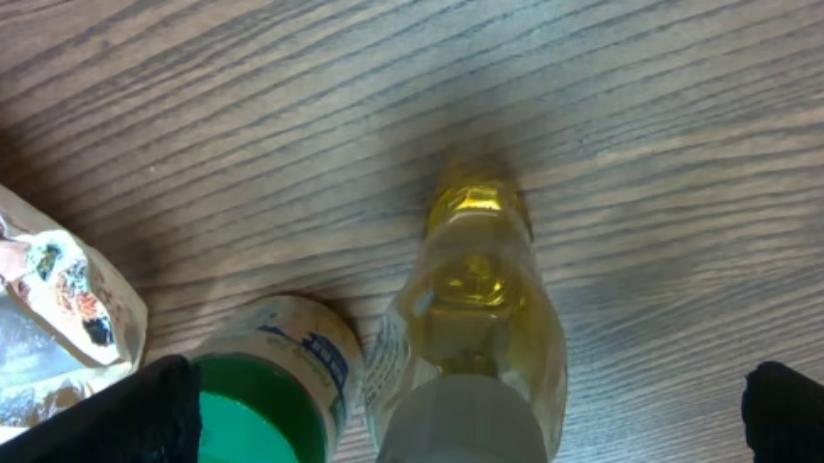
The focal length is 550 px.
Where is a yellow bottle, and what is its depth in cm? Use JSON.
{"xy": [473, 325], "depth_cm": 10.9}
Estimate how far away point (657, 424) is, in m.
0.254
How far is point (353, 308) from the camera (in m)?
0.246
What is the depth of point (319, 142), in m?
0.234
